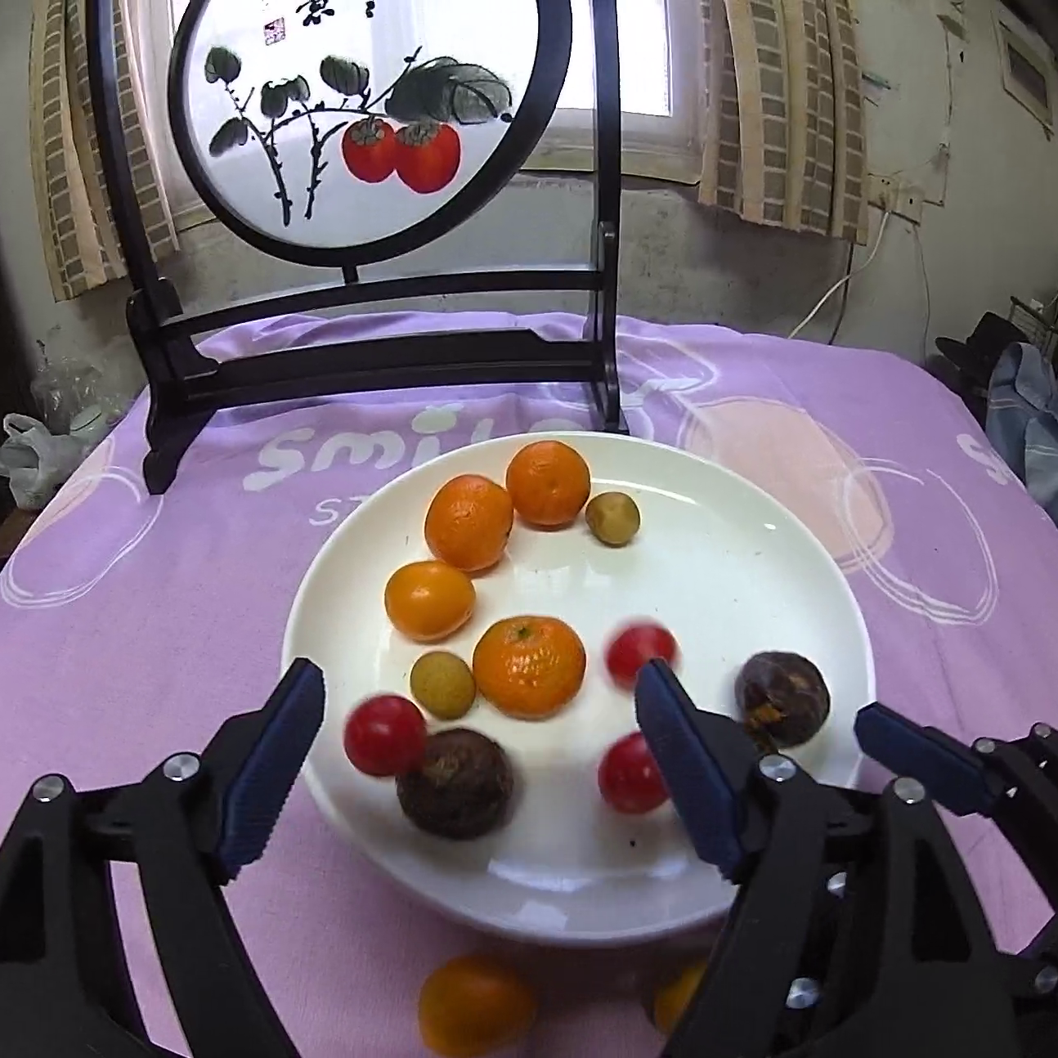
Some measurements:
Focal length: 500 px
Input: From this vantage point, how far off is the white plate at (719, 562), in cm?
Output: About 24cm
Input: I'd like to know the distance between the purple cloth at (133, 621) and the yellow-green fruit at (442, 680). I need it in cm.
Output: About 19cm
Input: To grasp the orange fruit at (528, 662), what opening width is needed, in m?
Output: About 0.04m
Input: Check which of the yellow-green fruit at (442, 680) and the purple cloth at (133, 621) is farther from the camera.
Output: The purple cloth
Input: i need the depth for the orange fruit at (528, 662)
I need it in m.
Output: About 0.18m
